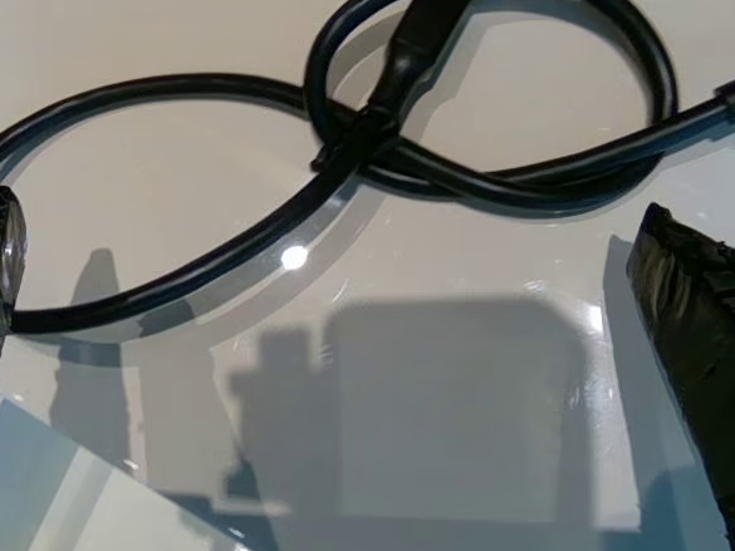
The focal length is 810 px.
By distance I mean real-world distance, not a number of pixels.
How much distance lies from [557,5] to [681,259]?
0.205 ft

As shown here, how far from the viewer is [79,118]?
166 mm

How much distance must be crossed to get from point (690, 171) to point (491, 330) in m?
0.044

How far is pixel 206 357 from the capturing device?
157 mm

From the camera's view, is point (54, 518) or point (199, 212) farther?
point (54, 518)

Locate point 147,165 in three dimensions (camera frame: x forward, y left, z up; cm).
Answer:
(16.3, 4.5, 2.3)

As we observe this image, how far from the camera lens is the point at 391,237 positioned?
0.155 m

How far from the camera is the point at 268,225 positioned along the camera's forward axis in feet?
0.482

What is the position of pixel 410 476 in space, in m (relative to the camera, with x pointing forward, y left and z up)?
(0.149, -0.007, -0.036)

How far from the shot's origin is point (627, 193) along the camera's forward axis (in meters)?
0.152

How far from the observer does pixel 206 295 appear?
0.158 m

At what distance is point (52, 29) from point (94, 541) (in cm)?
18.7

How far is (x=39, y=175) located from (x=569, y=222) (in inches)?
4.21

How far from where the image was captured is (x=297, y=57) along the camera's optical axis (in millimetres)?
163

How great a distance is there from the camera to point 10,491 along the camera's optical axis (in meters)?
0.258

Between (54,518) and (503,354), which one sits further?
(54,518)

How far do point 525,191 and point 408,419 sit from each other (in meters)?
0.046

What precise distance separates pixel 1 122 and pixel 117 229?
0.038 metres

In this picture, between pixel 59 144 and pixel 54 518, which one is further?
pixel 54 518

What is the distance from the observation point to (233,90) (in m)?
0.159

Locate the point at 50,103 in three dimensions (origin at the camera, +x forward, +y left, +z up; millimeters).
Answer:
(169, 69, 37)
